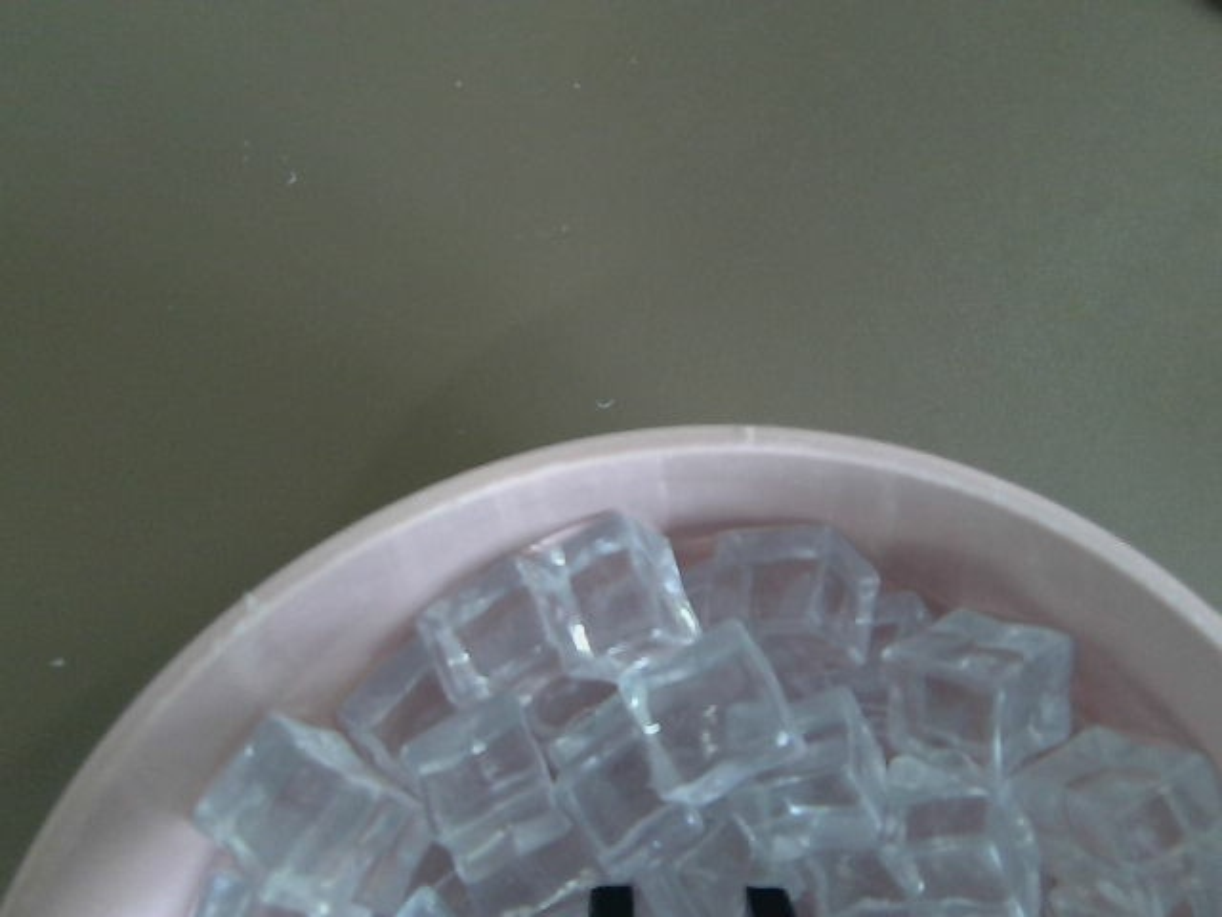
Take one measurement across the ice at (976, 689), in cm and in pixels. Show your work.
Actual size: about 2.5 cm
Opposite edges: (962, 754), (992, 620)
Size in pixels = sqrt((992 - 962)^2 + (754 - 620)^2) = 137 px
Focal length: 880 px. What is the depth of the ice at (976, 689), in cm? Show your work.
Depth = focal length * actual size / size in pixels = 880 * 2.5 / 137 = 16.1 cm
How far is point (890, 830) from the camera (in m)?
0.157
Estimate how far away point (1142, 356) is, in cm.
22.7
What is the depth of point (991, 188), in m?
0.228
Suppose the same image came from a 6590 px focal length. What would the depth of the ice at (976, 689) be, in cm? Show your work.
Depth = focal length * actual size / size in pixels = 6590 * 2.5 / 137 = 120.3 cm
